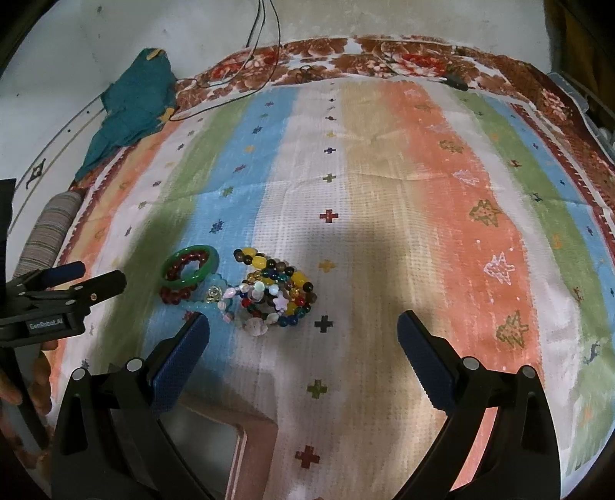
**I need to know which of the surface at [383, 122] and the surface at [250, 282] is farther from the camera.**
The surface at [383, 122]

**camera to the surface at [322, 342] distance pls**
7.4 inches

**Need depth of the surface at [390, 159] from the camera.**
11.4 inches

